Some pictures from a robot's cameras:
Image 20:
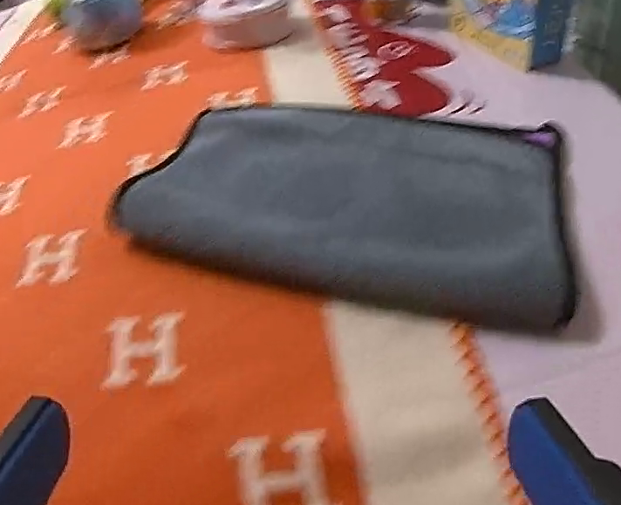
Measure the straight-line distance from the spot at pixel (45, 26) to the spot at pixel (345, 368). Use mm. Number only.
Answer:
764
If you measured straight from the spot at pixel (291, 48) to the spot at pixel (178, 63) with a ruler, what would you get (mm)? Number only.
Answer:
127
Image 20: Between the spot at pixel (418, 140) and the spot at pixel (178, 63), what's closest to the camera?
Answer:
spot at pixel (418, 140)
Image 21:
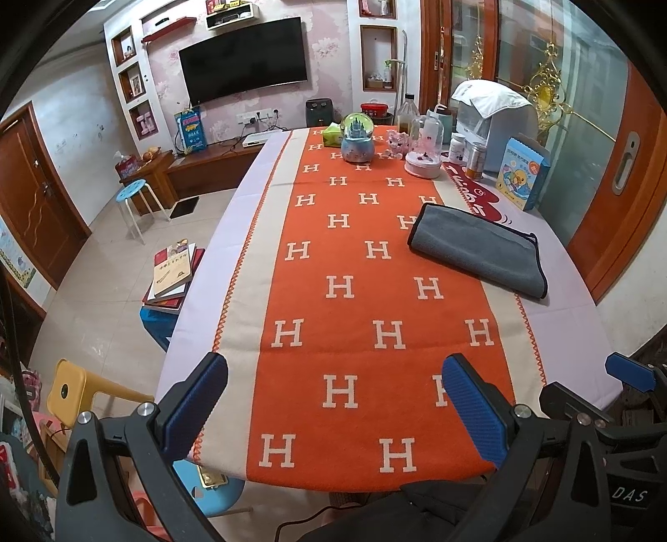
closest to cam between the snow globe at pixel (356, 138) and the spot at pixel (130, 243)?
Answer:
snow globe at pixel (356, 138)
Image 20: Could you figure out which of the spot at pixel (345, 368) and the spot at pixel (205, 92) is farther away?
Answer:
spot at pixel (205, 92)
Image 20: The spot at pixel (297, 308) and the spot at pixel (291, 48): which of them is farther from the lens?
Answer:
spot at pixel (291, 48)
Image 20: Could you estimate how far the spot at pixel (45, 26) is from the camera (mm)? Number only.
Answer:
729
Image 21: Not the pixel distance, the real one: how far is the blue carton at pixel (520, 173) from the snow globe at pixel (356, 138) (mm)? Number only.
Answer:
477
